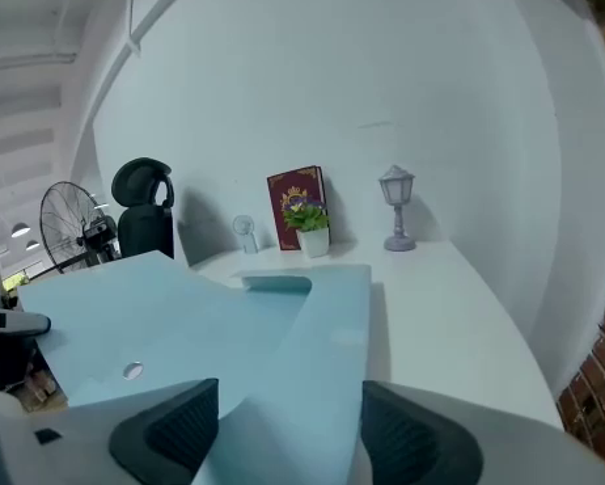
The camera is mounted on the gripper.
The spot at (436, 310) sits 21.0cm from the camera.
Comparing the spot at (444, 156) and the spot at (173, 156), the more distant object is the spot at (173, 156).
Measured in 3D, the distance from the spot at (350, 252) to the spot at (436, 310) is 28.0cm.
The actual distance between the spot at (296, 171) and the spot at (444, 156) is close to 36.7cm.
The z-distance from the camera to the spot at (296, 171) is 52.4cm.
